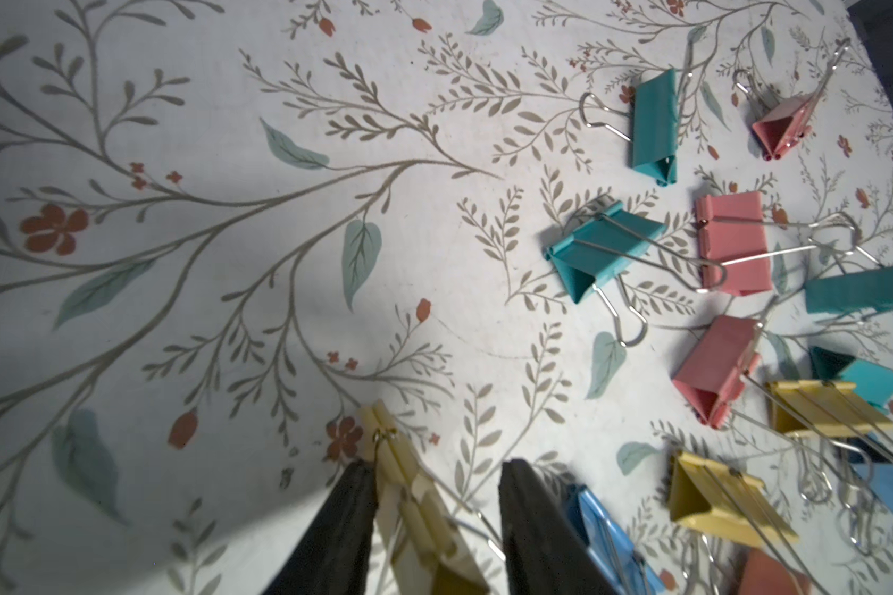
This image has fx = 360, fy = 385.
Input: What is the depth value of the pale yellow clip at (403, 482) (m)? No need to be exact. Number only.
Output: 0.09
